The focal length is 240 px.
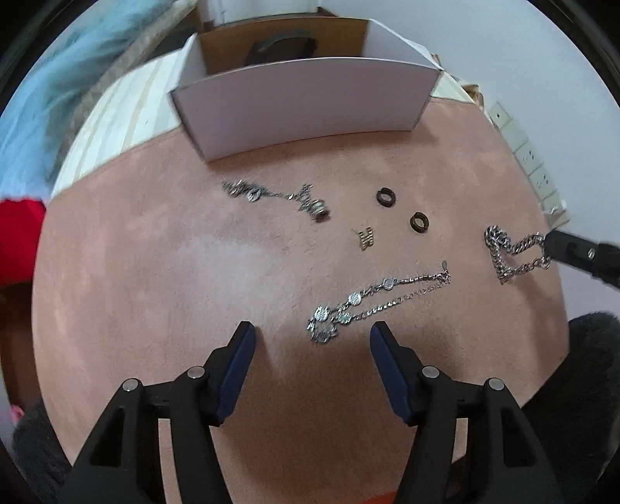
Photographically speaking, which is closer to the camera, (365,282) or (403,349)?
(403,349)

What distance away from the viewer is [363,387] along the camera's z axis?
0.398 feet

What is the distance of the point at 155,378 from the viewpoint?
11.5 cm

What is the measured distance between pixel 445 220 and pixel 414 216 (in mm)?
28

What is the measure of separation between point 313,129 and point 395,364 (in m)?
0.161

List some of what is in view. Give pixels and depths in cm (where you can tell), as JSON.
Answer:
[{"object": "white box", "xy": [306, 105], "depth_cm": 13.3}, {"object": "small gold clip", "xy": [364, 236], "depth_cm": 14.6}, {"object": "dark watch", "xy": [281, 47]}, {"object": "thin silver charm chain", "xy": [372, 300]}]

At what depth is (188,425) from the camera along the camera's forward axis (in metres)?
0.050

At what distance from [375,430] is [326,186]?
160 millimetres

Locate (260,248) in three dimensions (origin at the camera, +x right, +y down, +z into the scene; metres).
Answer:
(-0.031, -0.009, 0.141)

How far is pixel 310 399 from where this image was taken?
0.119m

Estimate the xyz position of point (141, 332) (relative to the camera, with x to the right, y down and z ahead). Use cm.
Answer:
(-11.1, 4.5, 12.2)

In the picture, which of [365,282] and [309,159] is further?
[309,159]

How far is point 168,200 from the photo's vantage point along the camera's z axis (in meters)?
0.148

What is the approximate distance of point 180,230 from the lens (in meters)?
0.142

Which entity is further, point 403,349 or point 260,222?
point 260,222

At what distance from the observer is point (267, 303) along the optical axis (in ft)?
0.435

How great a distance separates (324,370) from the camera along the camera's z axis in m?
0.124

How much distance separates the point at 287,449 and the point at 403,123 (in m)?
0.254
